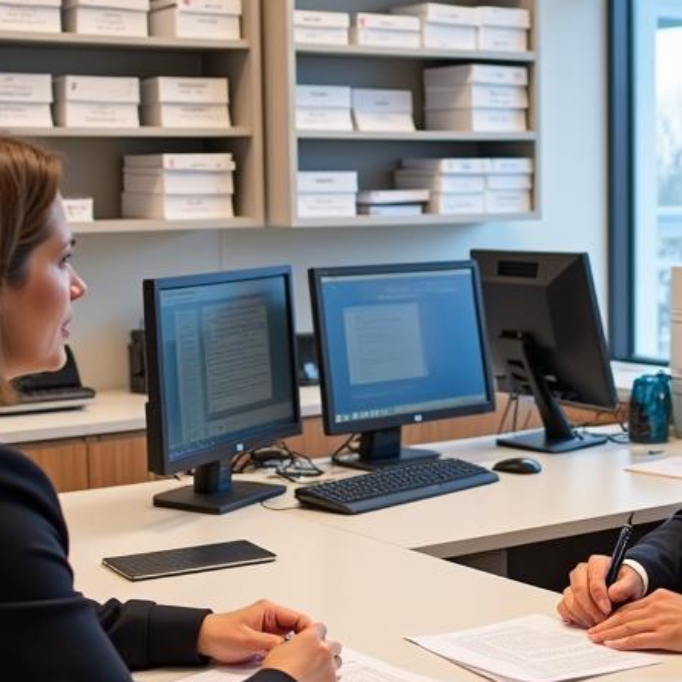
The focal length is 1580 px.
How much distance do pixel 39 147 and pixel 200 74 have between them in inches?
131

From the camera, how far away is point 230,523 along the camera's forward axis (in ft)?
9.27

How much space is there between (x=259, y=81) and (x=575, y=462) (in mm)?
1821

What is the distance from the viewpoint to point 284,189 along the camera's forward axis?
4679mm

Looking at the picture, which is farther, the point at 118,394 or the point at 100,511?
the point at 118,394

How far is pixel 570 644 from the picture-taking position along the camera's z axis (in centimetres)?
201

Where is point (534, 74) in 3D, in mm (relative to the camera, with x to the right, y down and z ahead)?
(648, -895, 5267)

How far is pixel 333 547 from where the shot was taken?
2.61m

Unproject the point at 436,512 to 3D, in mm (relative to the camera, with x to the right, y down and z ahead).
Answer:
(177, 319, 2924)

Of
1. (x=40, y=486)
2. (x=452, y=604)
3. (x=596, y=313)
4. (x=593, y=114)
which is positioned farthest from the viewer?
(x=593, y=114)

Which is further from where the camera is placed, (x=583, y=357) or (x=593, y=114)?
(x=593, y=114)

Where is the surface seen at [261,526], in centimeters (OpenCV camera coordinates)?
(-14, 33, 279)

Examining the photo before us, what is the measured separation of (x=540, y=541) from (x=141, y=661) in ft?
3.86

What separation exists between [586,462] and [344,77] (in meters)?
2.16

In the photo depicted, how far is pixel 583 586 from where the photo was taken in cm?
211

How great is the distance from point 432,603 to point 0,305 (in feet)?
3.11

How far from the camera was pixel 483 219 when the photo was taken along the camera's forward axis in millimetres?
5155

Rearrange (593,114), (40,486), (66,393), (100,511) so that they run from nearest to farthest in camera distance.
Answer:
(40,486) → (100,511) → (66,393) → (593,114)

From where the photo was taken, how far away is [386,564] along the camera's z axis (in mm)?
2479

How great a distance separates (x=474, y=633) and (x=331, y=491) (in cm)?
92

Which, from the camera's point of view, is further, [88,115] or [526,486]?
[88,115]

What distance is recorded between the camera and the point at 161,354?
2.76m

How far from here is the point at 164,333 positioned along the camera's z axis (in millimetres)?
2770
